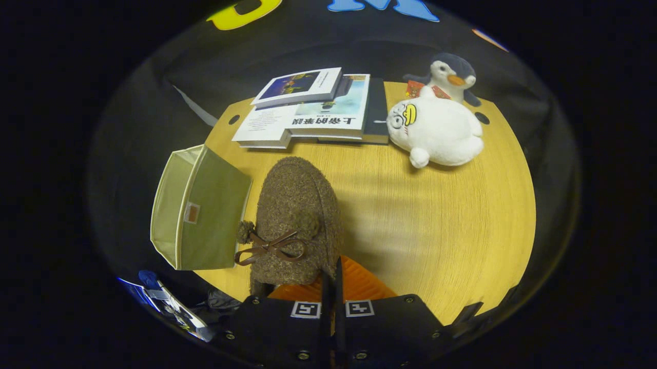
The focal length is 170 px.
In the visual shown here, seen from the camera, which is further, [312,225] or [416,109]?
[416,109]

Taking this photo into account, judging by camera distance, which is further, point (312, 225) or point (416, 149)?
point (416, 149)

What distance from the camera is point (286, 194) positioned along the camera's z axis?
0.412 ft

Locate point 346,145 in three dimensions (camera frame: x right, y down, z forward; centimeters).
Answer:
(2.9, -11.8, 36.6)

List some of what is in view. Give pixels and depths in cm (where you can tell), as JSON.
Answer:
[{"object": "green fabric storage box", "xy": [197, 218], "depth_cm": 23.1}, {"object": "fuzzy brown shoe", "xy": [296, 220], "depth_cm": 11.4}, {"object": "wooden table", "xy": [436, 230], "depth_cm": 26.0}, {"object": "white plush seal", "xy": [436, 130], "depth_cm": 22.3}, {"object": "penguin plush", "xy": [454, 74]}]

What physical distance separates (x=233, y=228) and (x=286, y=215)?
30.0 cm

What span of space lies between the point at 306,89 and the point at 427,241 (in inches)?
17.79

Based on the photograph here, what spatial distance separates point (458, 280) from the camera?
0.210 meters

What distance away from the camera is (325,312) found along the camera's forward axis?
0.201 feet

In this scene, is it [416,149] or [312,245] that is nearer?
[312,245]

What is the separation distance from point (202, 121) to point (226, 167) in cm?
84.7

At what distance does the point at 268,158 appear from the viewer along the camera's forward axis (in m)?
0.401

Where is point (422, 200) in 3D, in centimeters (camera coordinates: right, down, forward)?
(16.7, 1.9, 28.8)

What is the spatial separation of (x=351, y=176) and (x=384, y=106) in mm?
210

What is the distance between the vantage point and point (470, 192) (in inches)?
10.38

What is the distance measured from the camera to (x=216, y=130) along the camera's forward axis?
539 mm

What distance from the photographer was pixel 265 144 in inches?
13.75

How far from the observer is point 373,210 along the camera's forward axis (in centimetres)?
30.2
